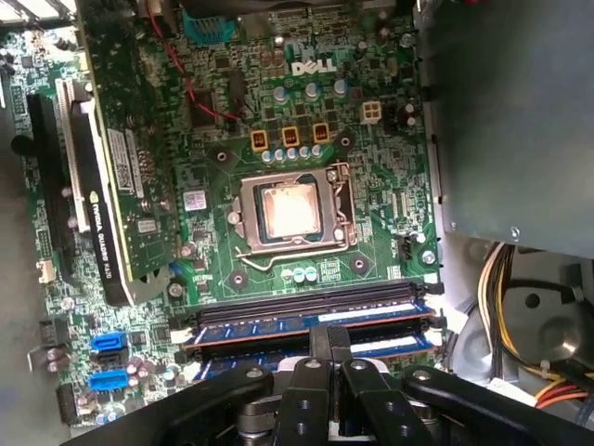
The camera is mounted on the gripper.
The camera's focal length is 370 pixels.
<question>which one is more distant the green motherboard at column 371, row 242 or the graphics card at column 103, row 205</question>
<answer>the green motherboard</answer>
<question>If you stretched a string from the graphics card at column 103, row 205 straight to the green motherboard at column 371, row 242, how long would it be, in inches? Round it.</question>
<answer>6 inches</answer>
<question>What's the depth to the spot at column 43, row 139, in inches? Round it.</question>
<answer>8 inches</answer>
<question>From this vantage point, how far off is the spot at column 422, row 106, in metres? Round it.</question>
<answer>0.22 metres</answer>
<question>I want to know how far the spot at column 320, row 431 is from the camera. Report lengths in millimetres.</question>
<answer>78 millimetres</answer>
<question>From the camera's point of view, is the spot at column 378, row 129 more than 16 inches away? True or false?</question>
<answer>false</answer>
